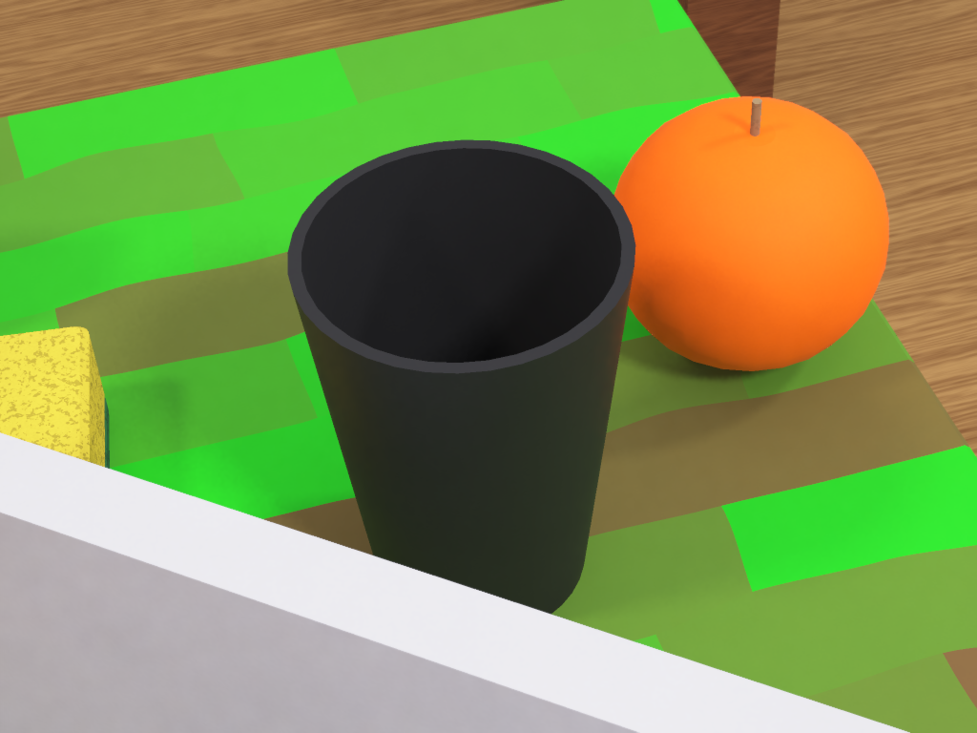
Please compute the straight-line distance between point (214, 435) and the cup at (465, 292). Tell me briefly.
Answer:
The Euclidean distance from point (214, 435) to the cup at (465, 292) measures 3.7 inches.
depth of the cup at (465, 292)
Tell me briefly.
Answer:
The depth of the cup at (465, 292) is 18.3 inches.
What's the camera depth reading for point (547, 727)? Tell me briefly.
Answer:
The estimated depth of point (547, 727) from the camera is 10.1 inches.
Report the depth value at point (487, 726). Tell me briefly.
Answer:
From the viewpoint of this photo, point (487, 726) is 10.3 inches away.
